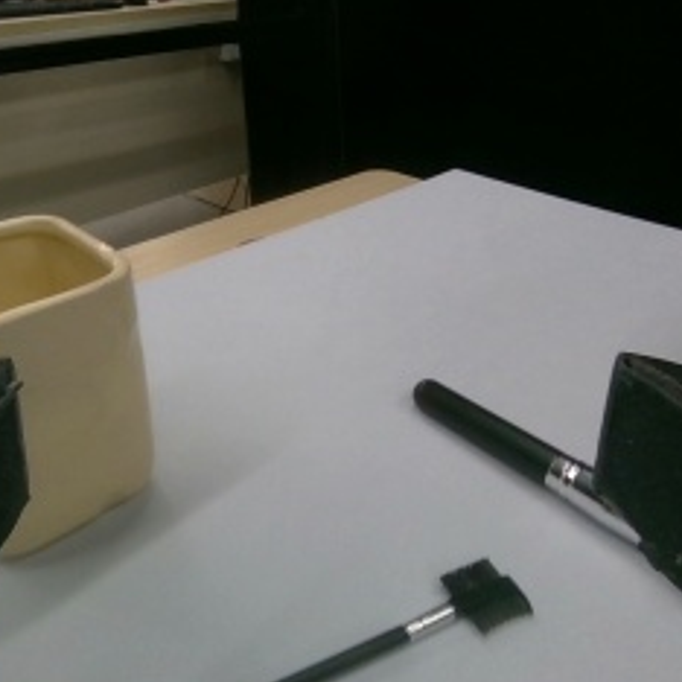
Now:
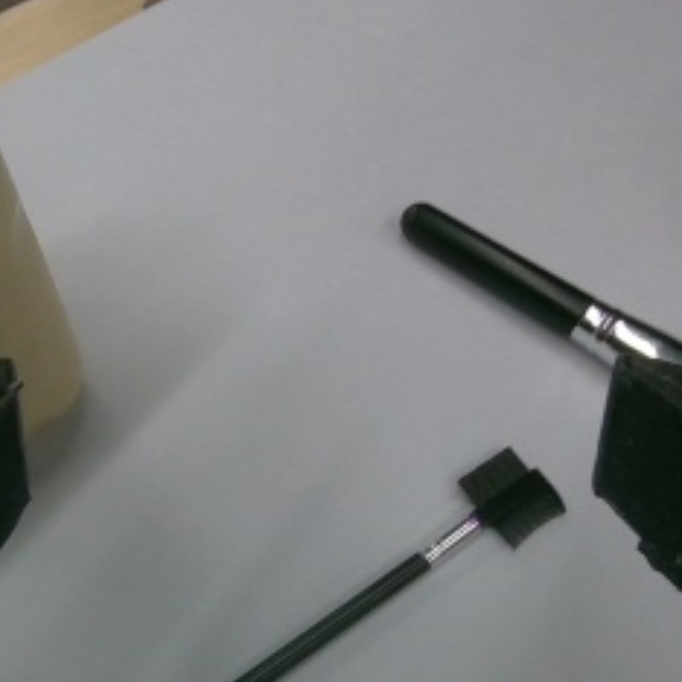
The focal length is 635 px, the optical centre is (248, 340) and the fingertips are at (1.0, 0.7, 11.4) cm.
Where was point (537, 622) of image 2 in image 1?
out of view
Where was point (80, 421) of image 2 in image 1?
[144, 507]
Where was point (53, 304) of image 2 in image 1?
[143, 401]
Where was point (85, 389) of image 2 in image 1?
[152, 483]
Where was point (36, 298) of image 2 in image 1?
[133, 391]
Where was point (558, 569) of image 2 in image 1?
[523, 659]
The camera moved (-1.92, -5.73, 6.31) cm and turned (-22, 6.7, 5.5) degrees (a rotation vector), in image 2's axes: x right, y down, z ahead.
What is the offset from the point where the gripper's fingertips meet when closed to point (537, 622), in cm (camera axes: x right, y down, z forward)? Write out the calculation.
In image 1: out of view, so can't triangulate
Estimated depth ≈ 17.7 cm
Right of the camera = (x − centre x) × depth / focal length = (537 − 248) × 17.7 / 635 = 8.1 cm
Down from the camera = (y − centre y) × depth / focal length = (622 − 340) × 17.7 / 635 = 7.9 cm
Offset = (right, down, depth) − fingertips = (8.1, 7.9, 17.7) − (1.0, 0.7, 11.4) = (7.1, 7.2, 6.3) cm
Is that point where the fingertips would close? no
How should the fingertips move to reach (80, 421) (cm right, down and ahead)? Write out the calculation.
In image 1: (144, 507)
Lens distortion: small
Corrected for the turn = (144, 507) rotated by (22, -6.7, -5.5) degrees = (74, 273)
Shift in y = 273 − 421 = -148 px
Pixels from centre = 273 − 340 = -67 px
Depth = (focal length × move down − pixels from centre × move ahead) / shift = (635 × (-5.73) − (-67) × 6.31) / (-148) = (-3638.55 − (-422.77)) / (-148) = -3215.78 / (-148) = 21.7 cm
Right of the camera = (x − centre x) × depth / focal length = (80 − 248) × 21.7 / 635 = -5.7 cm
Down from the camera = (y − centre y) × depth / focal length = (421 − 340) × 21.7 / 635 = 2.8 cm
Offset = (right, down, depth) − fingertips = (-5.7, 2.8, 21.7) − (1.0, 0.7, 11.4) = (-6.7, 2.1, 10.3) cm
Is that point where the fingertips would close? no
